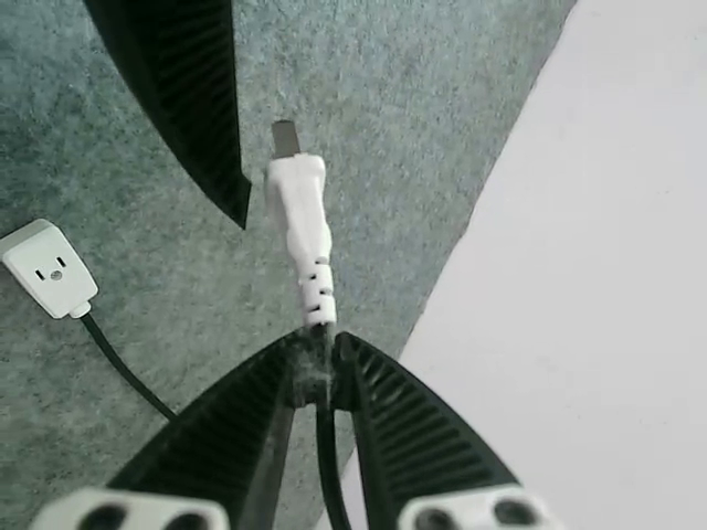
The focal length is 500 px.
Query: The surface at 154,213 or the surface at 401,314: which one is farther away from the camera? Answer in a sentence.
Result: Of the surface at 154,213 and the surface at 401,314, the more distant from the viewpoint is the surface at 401,314.
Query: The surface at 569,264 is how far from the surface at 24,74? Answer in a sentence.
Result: Measured point to point, the surface at 24,74 and the surface at 569,264 are 459 millimeters apart.
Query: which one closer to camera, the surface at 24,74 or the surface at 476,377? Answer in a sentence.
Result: Looking at the surface at 24,74 and the surface at 476,377, the camera sits closer to the surface at 24,74.
